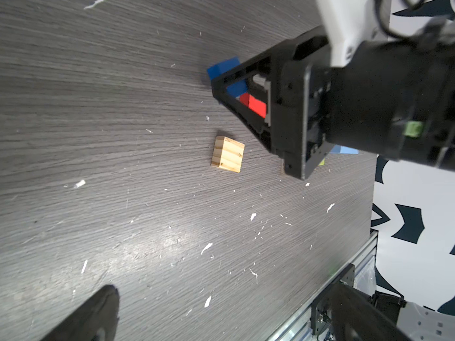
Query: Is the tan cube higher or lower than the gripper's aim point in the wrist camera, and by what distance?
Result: Up: 0.2 inches.
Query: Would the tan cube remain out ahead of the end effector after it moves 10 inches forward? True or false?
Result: False.
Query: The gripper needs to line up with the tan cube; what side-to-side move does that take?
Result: Right: 0.3 inches.
